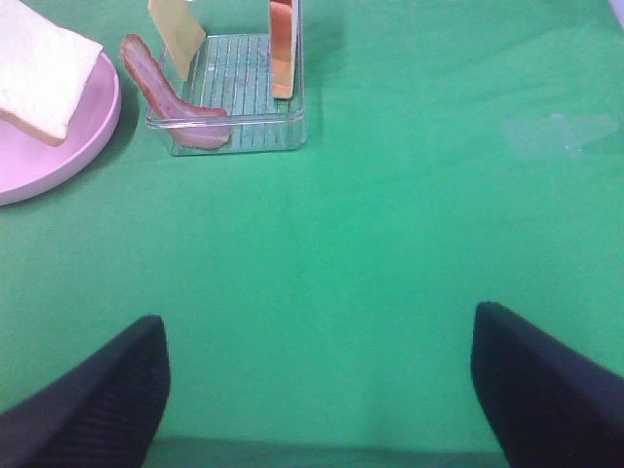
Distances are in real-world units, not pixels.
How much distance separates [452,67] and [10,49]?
1.306 feet

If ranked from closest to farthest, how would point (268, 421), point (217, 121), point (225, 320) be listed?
point (268, 421)
point (225, 320)
point (217, 121)

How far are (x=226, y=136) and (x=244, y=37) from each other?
0.157m

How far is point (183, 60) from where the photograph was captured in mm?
485

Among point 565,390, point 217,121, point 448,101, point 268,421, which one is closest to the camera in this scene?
point 565,390

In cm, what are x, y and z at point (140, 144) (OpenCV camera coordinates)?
(-15.5, -6.5, 44.6)

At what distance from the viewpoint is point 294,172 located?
42.0cm

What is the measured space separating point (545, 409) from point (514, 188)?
0.340 meters

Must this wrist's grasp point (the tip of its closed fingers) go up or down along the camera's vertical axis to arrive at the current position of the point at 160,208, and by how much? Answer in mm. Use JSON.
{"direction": "up", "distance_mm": 38}

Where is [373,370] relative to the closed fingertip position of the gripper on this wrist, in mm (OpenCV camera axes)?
(41, 71, 203)

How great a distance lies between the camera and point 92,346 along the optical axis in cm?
34.2

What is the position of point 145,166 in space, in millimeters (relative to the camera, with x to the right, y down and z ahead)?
(-146, -44, 431)

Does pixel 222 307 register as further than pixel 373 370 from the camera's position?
Yes

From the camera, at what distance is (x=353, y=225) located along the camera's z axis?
38.7 cm

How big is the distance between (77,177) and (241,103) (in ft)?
0.527

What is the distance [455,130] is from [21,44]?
381 millimetres

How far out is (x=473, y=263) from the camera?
36.3cm

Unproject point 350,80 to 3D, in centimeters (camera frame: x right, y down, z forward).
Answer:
(3.8, -13.3, 48.1)

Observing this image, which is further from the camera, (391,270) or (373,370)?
(391,270)

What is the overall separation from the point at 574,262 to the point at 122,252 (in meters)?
0.341

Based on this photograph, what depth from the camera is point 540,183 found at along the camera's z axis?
40.1 centimetres

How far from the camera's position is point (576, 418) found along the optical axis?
7.8 cm

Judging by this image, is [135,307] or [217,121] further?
[217,121]

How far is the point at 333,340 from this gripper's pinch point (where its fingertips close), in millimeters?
223

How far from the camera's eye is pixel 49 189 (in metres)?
0.420

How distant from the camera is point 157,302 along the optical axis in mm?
358

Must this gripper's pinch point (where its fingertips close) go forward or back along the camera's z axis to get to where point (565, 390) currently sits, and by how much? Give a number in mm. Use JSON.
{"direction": "back", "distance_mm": 39}
